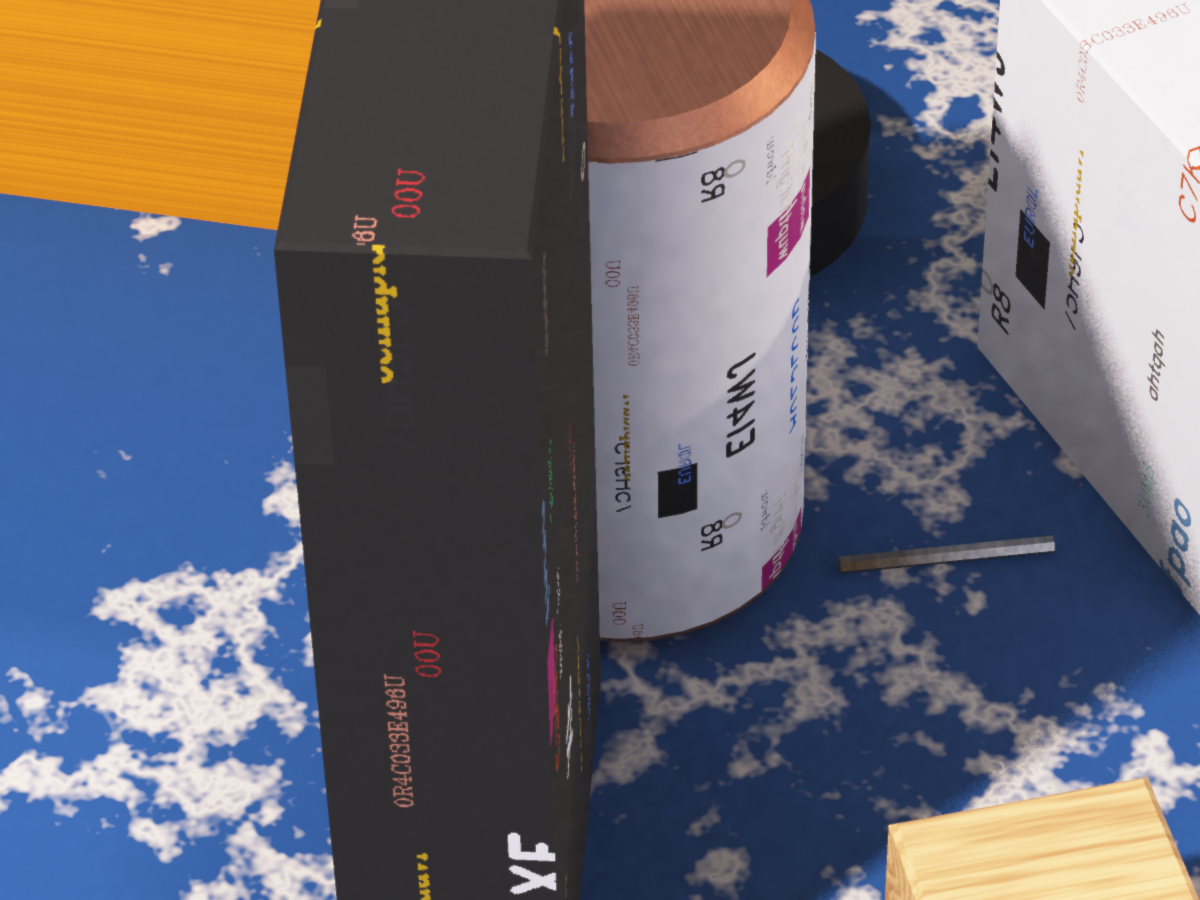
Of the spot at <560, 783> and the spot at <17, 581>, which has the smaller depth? the spot at <560, 783>
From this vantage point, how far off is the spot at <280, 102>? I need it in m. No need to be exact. 0.80 m
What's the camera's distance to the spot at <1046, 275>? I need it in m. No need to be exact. 0.76 m
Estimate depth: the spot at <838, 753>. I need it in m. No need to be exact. 0.73 m
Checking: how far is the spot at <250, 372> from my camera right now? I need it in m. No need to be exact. 0.80 m
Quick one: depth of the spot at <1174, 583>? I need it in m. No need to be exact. 0.76 m
